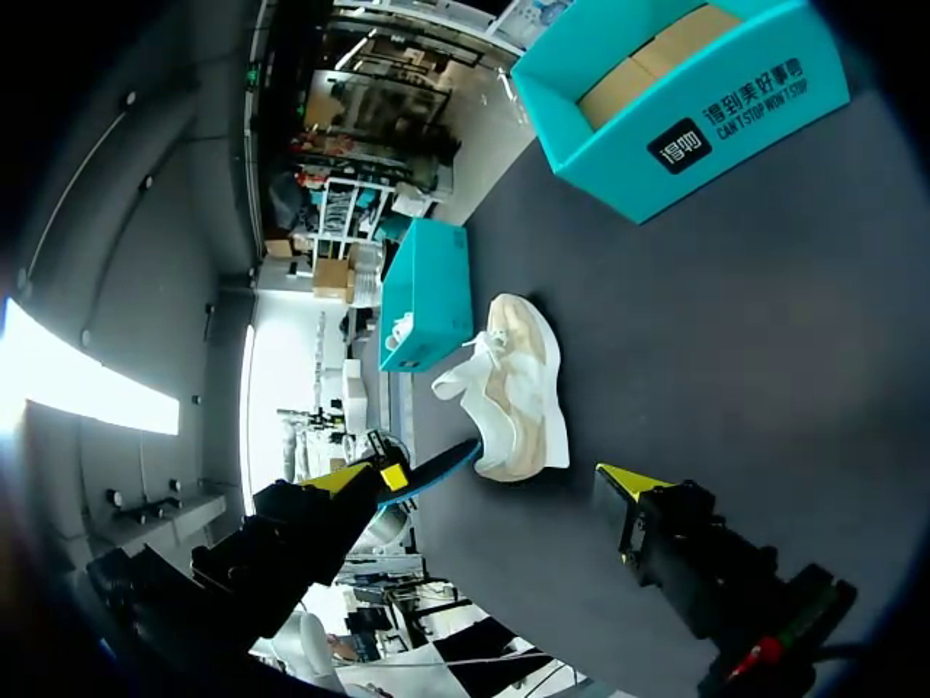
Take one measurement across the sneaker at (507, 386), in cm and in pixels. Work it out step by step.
Real span ≈ 16.5 cm
Opposite edges: (435, 393), (555, 383)
Span in the image = sqrt((555 - 435)^2 + (393 - 383)^2) = 120 px
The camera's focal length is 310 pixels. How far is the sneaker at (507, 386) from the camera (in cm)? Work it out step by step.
Depth = focal length * real span / span in the image = 310 * 16.5 / 120 = 42.6 cm
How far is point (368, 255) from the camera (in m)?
2.900
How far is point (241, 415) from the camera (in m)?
3.652
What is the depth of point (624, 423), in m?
0.325
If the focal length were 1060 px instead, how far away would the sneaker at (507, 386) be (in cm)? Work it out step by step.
Depth = focal length * real span / span in the image = 1060 * 16.5 / 120 = 145.8 cm
